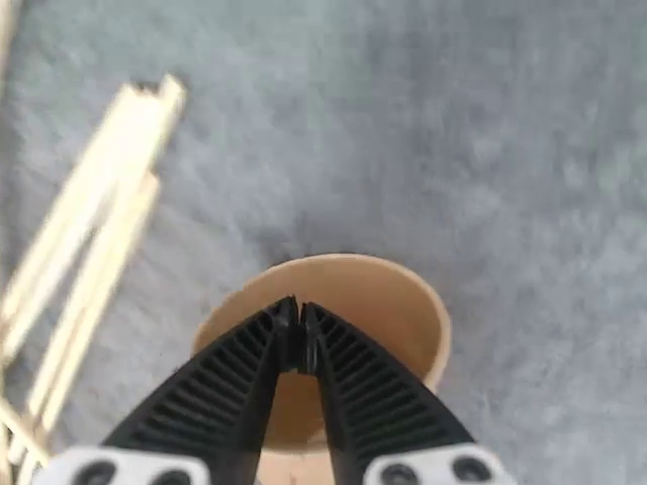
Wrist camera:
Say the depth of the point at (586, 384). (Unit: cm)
Along the camera's viewing axis, the point at (586, 384) is 18.8 centimeters out.
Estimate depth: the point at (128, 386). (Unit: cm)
From where the picture was taken, the point at (128, 386) is about 19.6 centimeters away.
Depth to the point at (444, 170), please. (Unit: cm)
Looking through the camera, the point at (444, 170) is about 15.2 centimeters away.
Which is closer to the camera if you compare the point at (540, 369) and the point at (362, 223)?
Between the point at (540, 369) and the point at (362, 223), the one more in the foreground is the point at (362, 223).
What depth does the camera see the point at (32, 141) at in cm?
In this image, the depth of the point at (32, 141) is roughly 15.2 centimeters.
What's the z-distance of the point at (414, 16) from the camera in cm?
Relative to the camera, the point at (414, 16) sits at a depth of 13.4 centimeters.
